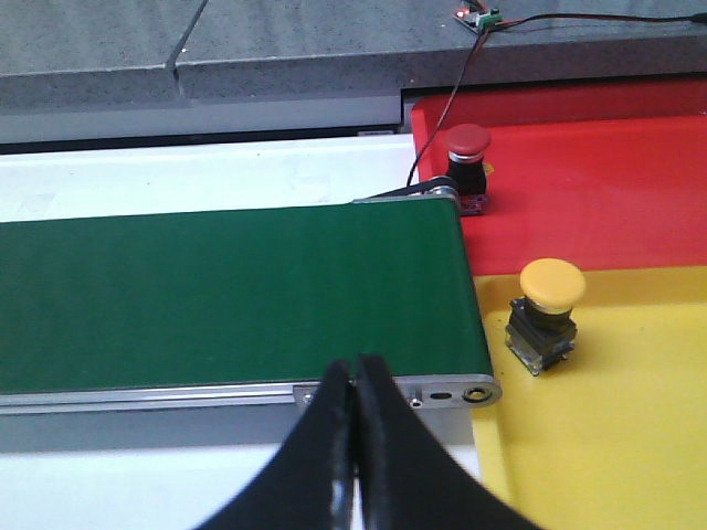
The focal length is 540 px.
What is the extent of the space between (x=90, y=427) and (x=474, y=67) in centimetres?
44.6

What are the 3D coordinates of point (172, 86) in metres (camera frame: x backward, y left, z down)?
(-0.543, 0.176, -0.164)

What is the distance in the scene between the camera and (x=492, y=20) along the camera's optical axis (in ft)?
1.706

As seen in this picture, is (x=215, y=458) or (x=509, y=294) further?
(x=509, y=294)

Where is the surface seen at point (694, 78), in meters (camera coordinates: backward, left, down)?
(-0.539, -0.338, -0.170)

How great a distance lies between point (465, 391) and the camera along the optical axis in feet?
0.981

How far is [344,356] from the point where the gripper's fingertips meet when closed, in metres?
0.198

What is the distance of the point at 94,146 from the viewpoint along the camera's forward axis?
2.004ft

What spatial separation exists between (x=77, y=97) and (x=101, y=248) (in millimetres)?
246

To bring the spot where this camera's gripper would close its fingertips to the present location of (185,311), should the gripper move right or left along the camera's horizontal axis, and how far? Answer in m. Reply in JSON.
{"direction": "left", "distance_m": 0.107}

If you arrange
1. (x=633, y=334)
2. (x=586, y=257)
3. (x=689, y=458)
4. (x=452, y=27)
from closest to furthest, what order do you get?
(x=689, y=458), (x=633, y=334), (x=586, y=257), (x=452, y=27)

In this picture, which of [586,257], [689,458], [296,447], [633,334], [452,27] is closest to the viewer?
[296,447]

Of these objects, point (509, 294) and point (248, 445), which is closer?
point (248, 445)

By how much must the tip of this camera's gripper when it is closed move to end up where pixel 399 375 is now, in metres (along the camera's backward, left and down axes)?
(-0.183, -0.024, 0.036)

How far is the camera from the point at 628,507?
30.5cm

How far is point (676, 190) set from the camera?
0.488m

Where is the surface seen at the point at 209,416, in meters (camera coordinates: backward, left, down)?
(-0.371, 0.095, 0.112)

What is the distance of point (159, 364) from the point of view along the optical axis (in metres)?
0.317

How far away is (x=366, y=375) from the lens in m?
0.102

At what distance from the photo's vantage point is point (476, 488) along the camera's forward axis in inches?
2.67

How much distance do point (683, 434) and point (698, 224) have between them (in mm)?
203

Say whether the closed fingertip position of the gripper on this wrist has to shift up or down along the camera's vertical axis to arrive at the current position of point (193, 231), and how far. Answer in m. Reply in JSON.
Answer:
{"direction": "up", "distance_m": 0.047}

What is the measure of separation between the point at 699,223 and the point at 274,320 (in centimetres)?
36.5

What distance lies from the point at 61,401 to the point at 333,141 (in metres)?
0.375

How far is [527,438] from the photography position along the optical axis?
0.338m

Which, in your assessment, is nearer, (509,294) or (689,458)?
(689,458)

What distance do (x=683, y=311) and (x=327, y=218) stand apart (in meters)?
0.264
